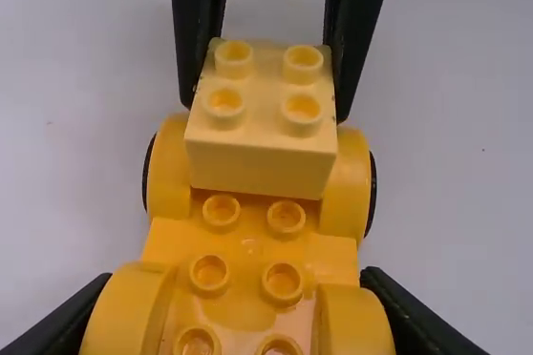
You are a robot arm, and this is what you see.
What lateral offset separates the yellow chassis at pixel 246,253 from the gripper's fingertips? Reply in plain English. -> Seen from the wrist camera, the yellow chassis at pixel 246,253 is offset from the fingertips by 0.1 in right.
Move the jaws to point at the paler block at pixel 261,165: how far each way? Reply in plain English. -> The in-plane displacement between the gripper axis and the paler block at pixel 261,165 amounts to 0.2 in right and 1.4 in up.
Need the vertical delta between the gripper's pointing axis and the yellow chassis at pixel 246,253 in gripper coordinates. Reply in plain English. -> The up/down move of the end effector in its own frame that lines it up with the yellow chassis at pixel 246,253 is 0.5 in up.
